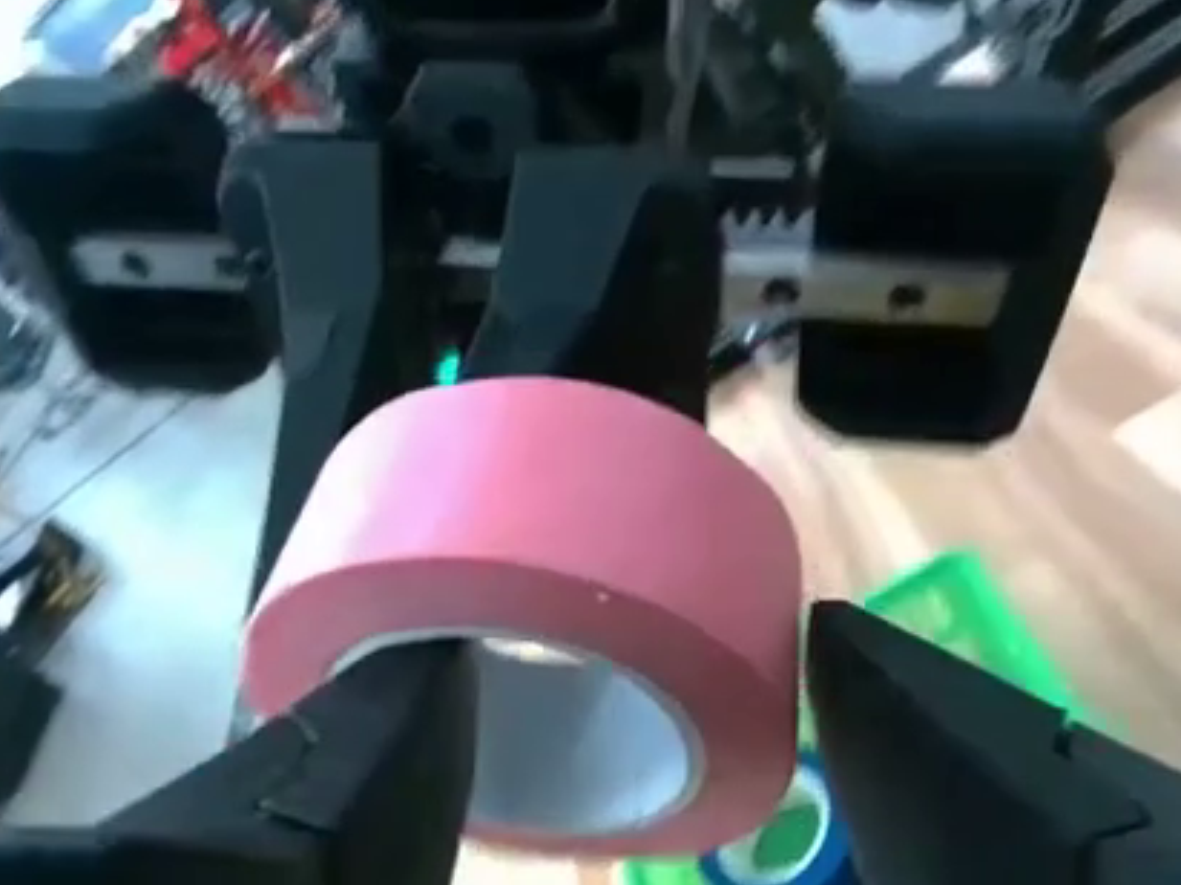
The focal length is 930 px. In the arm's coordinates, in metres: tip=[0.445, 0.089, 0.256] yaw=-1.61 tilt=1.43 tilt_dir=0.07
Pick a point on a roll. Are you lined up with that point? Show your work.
Roll: pixel (521, 547)
Where the gripper would land if lowered straight down: (659, 659)
Offset right in the image ≈ 0.004 m
Offset up in the image ≈ -0.016 m, ignoring height (the point only appears above the landing spot because of the viewpoint)
Image right, in the arm's axes = (cos(yaw), sin(yaw)) = (cos(-1.61), sin(-1.61)) = (-0.039, -0.999)
Image up, in the arm's axes = (-sin(yaw), cos(yaw)) = (0.999, -0.039)
Move = offset right · image right + offset up · image up = 0.004 · (-0.039, -0.999) + (-0.016) · (0.999, -0.039) = (-0.016, -0.003) m
Goal = tip + move = (0.445, 0.089) + (-0.016, -0.003) = (0.429, 0.086) m
Length of the move = √((-0.016)² + (-0.003)²) = 0.016 m
Lined up (within 0.02 m)? 0.016 < 0.02, so yes
